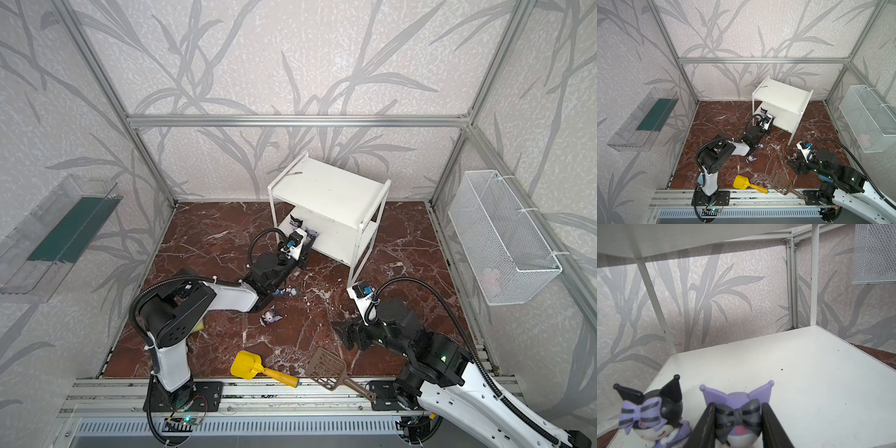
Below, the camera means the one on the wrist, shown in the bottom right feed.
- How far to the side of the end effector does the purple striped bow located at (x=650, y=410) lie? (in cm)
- Maybe 5.8cm left.
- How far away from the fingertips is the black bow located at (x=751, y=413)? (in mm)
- I'd put it at 13mm.
